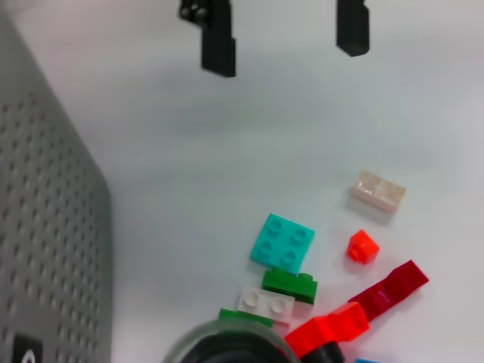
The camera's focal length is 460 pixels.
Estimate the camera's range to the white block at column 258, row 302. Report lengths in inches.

about 10.4 inches

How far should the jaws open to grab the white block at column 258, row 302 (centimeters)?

about 1.4 centimeters

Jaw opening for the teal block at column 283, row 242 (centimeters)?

about 3.0 centimeters

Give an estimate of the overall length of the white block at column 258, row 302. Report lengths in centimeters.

about 2.9 centimeters

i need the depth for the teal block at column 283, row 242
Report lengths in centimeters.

about 28.1 centimeters

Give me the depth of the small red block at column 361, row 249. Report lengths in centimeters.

about 26.9 centimeters

